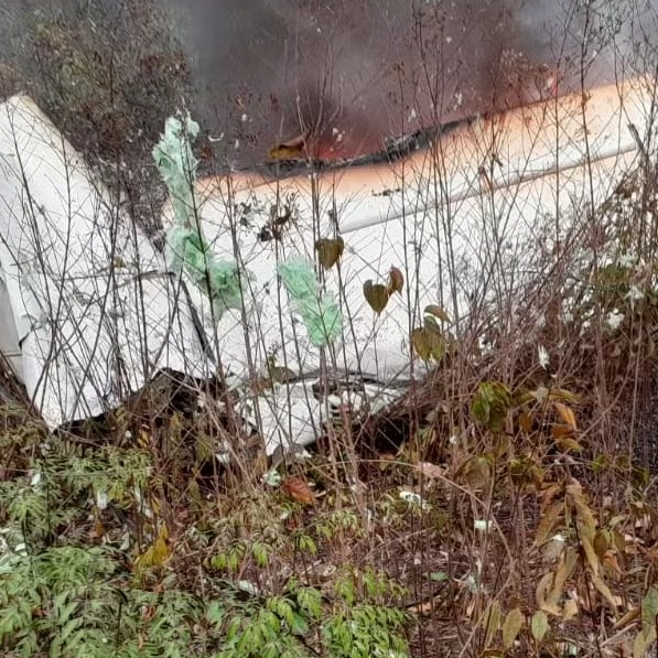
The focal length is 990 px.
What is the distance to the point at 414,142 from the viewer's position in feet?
17.8

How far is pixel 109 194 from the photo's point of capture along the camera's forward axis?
16.1 ft

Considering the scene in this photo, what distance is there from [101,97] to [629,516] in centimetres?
366

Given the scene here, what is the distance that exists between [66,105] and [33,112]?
34 centimetres

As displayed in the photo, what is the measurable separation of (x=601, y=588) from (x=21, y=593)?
53.3 inches

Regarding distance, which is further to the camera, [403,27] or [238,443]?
[403,27]

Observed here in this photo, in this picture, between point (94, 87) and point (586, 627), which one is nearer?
point (586, 627)

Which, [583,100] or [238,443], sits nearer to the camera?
[238,443]

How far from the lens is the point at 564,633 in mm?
3135

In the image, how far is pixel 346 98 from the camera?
6.85 metres

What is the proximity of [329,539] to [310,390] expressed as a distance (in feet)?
4.67

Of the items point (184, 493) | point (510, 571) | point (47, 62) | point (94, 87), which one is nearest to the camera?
point (510, 571)

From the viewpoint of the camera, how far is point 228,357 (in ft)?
15.2

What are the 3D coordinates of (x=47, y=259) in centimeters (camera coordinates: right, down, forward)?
(-132, -32, 488)

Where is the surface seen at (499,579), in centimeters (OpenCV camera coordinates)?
(47, 68, 264)

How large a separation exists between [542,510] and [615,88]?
136 inches

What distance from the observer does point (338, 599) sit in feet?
7.48

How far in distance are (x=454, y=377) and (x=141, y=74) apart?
300 cm

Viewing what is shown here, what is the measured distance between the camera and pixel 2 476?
4026 mm

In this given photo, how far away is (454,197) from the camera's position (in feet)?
15.8

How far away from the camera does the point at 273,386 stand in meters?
3.65

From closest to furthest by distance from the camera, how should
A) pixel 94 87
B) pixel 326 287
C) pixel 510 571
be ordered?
1. pixel 510 571
2. pixel 326 287
3. pixel 94 87

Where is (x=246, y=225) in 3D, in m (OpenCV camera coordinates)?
(-0.31, -0.39, 3.83)
